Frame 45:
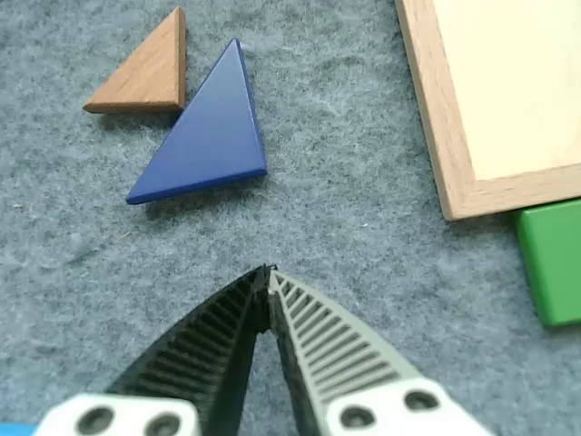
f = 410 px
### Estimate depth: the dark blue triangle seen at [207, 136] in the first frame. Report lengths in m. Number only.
0.134

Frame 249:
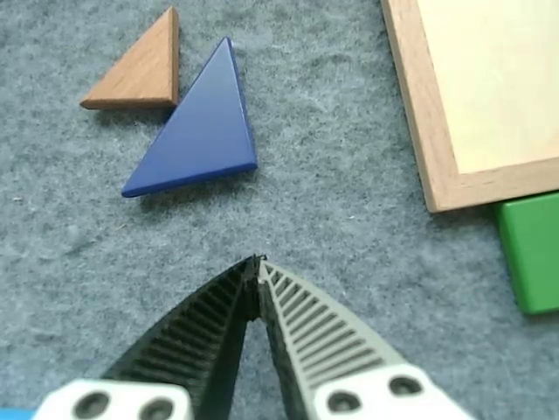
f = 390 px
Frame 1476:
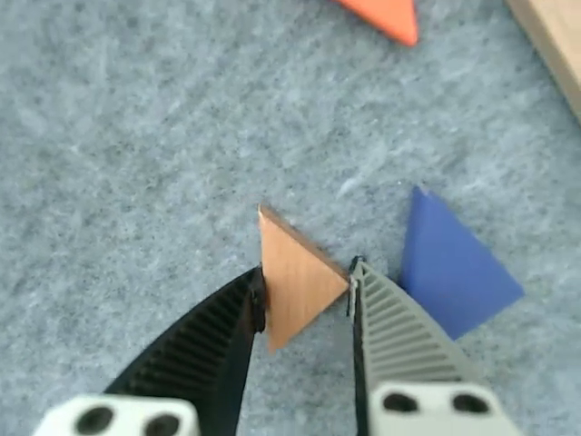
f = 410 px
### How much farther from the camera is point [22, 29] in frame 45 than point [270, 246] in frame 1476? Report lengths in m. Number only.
0.043

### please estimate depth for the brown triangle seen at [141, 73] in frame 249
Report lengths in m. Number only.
0.137

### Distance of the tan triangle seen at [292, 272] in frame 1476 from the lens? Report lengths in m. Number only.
0.113

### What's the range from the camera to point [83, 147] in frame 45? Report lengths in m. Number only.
0.148

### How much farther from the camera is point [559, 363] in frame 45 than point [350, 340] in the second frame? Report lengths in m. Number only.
0.037

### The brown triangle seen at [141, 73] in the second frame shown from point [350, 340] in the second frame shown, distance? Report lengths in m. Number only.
0.111

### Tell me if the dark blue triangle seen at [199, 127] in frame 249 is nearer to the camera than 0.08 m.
no

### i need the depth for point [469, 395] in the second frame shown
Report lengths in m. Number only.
0.126

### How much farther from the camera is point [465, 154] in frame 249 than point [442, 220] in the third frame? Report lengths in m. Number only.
0.024

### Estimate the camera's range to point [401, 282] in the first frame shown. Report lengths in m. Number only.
0.132

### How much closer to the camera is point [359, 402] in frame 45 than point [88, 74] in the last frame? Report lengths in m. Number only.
0.025

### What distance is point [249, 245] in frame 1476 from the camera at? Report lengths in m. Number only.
0.118

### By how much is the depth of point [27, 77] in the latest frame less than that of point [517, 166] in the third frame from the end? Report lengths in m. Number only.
0.029

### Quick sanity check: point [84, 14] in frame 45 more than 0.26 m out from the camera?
no

